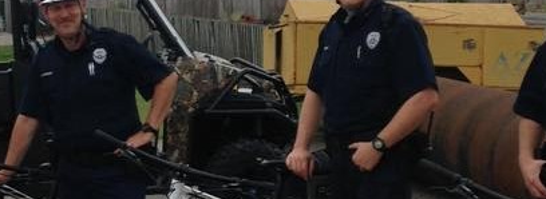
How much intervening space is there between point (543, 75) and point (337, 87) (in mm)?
816

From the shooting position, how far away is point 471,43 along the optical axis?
16.1m

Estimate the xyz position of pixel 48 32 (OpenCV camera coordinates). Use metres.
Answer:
(-1.62, -0.49, 9.46)

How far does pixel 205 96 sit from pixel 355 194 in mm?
3902

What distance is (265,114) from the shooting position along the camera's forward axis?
9.42 m

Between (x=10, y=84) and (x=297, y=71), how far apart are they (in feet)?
21.9

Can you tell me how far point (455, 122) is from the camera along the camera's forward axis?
10.9m

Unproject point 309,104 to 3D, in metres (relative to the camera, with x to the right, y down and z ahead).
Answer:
(0.16, 0.02, 5.69)

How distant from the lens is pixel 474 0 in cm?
6543

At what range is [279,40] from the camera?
16.3m

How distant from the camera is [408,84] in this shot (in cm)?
520

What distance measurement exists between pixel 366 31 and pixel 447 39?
1081 centimetres

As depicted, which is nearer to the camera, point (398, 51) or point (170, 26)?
point (398, 51)

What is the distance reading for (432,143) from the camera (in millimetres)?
11316

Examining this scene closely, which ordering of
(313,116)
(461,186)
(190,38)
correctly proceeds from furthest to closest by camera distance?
(190,38) > (313,116) > (461,186)

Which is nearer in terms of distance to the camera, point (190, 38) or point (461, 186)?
point (461, 186)

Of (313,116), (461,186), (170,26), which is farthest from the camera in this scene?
(170,26)

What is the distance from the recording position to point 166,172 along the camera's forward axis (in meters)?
5.82

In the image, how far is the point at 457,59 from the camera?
52.7ft

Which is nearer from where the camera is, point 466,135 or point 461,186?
point 461,186

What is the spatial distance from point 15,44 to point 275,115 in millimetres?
1933

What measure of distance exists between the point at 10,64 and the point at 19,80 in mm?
552

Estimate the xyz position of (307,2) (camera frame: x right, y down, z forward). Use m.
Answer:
(0.43, -1.23, 16.63)
